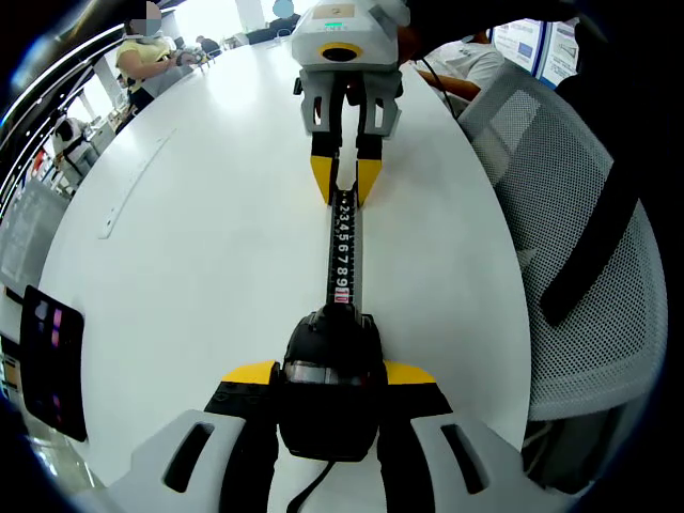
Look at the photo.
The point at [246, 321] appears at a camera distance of 18.3 cm.
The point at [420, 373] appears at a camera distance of 8.9 cm.
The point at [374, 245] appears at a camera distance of 20.7 cm.
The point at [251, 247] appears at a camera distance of 21.3 cm.
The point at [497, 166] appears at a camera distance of 24.3 cm.
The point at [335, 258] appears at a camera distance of 19.1 cm.
